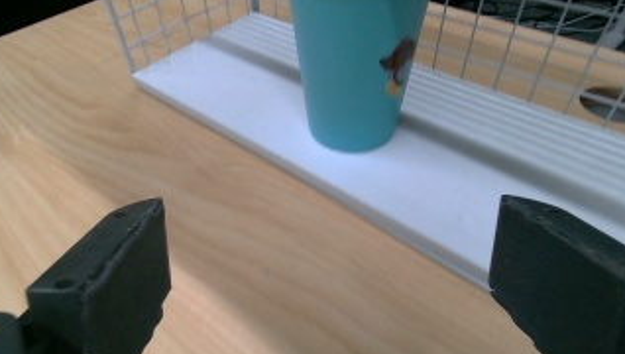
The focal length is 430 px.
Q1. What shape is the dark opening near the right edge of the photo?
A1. Round or oval

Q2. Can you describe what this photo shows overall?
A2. A teal cup stands on a long white panel that rests on a light wood surface, with white wire mesh behind it. Two dark gripper fingers reach in from the lower left and lower right.

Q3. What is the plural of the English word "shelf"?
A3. The plural of "shelf" is "shelves".

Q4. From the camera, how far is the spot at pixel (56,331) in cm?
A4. The spot at pixel (56,331) sits about 6.0 cm away.

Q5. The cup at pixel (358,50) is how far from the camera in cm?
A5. Roughly 22.8 cm.

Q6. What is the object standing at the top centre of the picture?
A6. It is a teal cup with a small picture on its side.

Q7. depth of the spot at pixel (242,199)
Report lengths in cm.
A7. About 28.0 cm.

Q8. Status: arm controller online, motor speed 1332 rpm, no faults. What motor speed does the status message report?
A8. The reported motor speed is 1332 rpm.

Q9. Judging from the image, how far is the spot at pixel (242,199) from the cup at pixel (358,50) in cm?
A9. It's about 12.0 cm.

